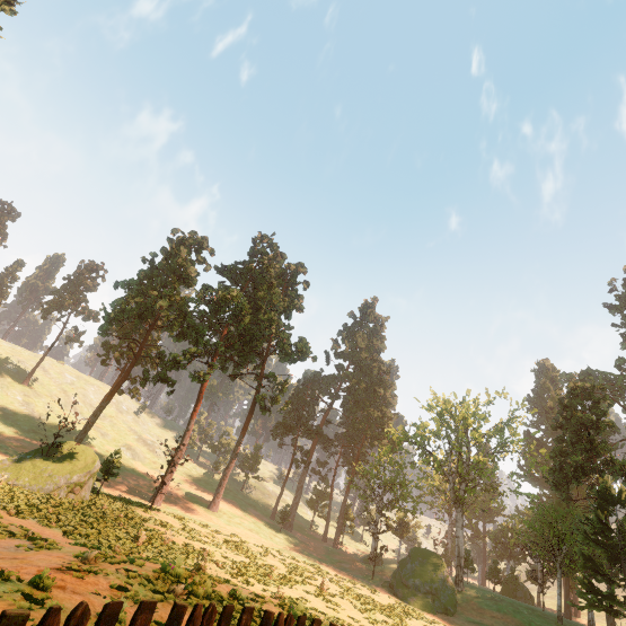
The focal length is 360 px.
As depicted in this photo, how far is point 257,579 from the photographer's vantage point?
20.9m

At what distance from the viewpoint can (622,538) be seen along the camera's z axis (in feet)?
103

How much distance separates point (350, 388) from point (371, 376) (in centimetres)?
578

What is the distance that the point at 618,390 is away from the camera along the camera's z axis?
5858 cm

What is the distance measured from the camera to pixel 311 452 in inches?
2355

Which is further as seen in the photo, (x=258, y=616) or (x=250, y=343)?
(x=250, y=343)

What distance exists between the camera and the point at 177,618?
16.3 feet

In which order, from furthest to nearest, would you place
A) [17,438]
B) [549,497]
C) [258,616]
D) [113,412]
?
[113,412] → [549,497] → [17,438] → [258,616]

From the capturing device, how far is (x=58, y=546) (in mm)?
10363

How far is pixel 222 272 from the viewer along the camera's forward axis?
1986 inches

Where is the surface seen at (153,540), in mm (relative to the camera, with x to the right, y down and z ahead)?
(-9428, 13422, 20763)

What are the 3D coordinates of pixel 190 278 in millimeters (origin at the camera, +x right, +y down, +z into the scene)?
(-15403, -4366, 44479)

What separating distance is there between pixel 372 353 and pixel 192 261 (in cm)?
3555

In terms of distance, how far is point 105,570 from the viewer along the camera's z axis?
8563 mm

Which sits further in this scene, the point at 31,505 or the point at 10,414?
the point at 10,414

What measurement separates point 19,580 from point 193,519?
3363cm

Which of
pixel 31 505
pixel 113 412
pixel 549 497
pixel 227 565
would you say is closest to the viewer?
pixel 31 505

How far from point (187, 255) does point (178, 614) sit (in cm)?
4211

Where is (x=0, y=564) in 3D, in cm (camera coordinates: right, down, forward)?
(-681, 547, 754)

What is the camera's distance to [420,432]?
45.9 metres

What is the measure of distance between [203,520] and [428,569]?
23.8 meters

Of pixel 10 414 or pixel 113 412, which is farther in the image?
pixel 113 412

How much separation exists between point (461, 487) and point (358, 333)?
99.2 ft
